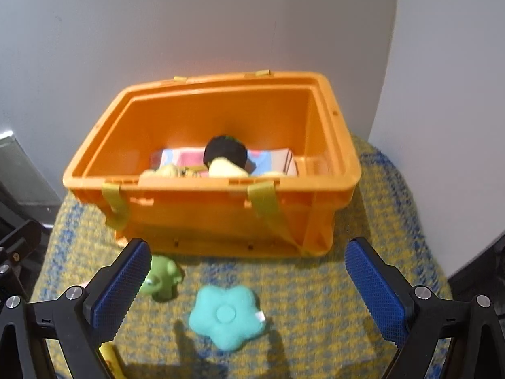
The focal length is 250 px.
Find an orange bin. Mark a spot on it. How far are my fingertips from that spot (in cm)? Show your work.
Where the fingertips would meet: pixel (246, 238), depth: about 12.9 cm
Orange bin: pixel (206, 216), depth: about 24.5 cm
Ahead = object depth - fingertip depth = 24.5 - 12.9 = 11.6 cm
Right of the fingertips: about -3.9 cm
Down from the fingertips: about 1.0 cm
Distance = sqrt(ahead^2 + right^2 + down^2) = sqrt(11.6^2 + (-3.9)^2 + 1.0^2) = 12.3 cm
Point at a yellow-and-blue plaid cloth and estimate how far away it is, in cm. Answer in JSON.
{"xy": [321, 358], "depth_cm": 19.6}
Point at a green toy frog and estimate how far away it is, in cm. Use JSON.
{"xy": [164, 276], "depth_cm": 25.8}
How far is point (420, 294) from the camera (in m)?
0.061
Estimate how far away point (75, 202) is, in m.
0.375
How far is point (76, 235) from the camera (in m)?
0.326
